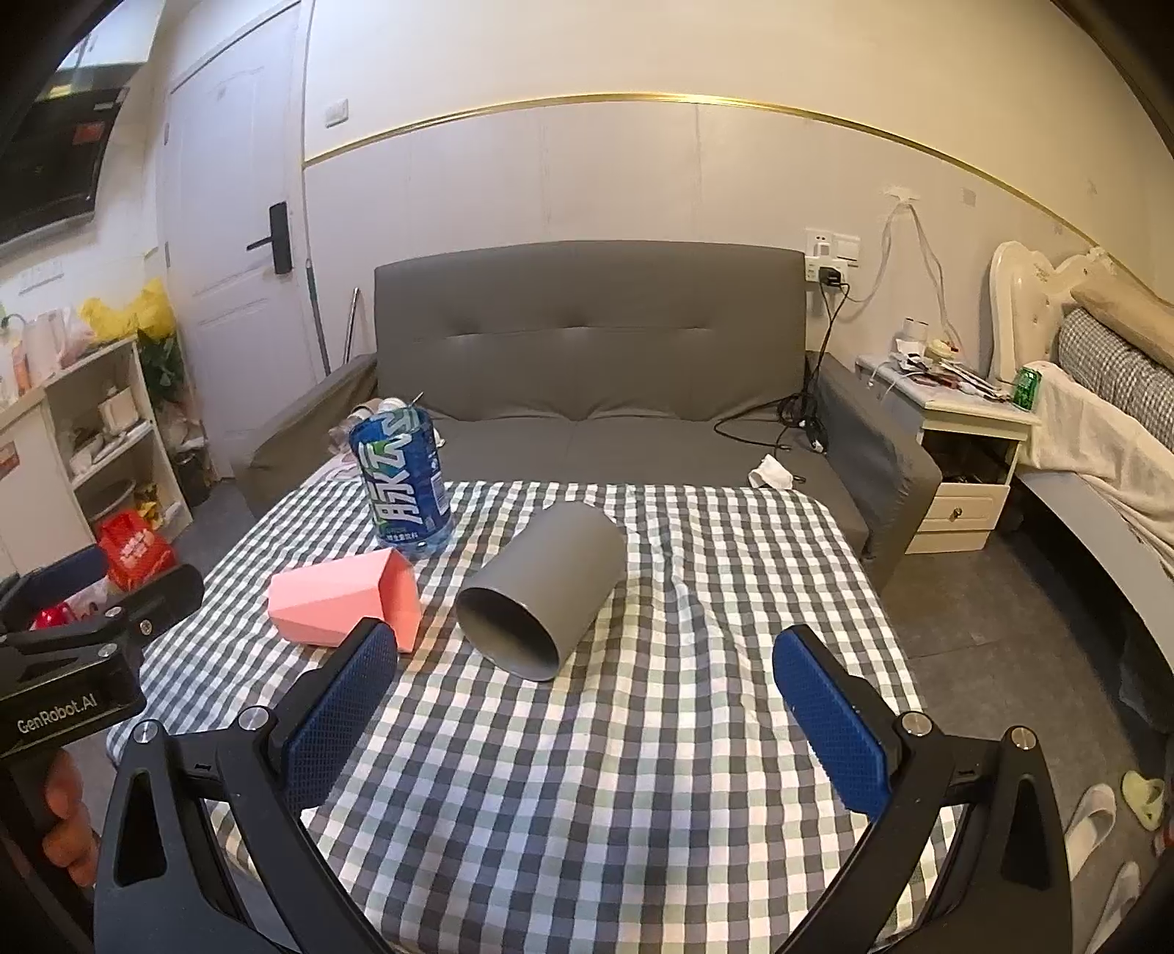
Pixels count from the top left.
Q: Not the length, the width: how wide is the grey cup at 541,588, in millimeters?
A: 66mm
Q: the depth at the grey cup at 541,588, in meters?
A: 0.23m
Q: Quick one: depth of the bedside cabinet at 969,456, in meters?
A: 0.95m
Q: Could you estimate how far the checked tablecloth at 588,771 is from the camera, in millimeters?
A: 193mm
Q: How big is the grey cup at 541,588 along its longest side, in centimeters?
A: 12cm
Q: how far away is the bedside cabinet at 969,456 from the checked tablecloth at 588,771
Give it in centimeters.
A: 136cm
